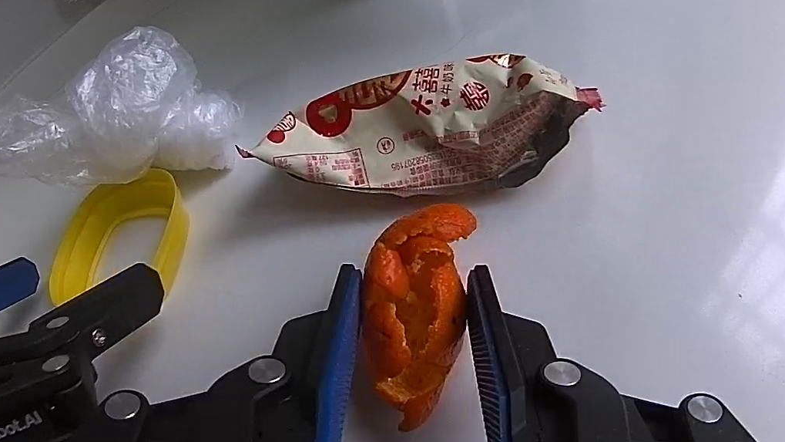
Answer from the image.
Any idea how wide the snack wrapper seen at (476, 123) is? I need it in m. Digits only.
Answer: 0.042
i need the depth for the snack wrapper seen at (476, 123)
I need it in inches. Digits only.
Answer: 6.1
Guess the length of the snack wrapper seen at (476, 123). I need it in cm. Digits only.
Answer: 10.7
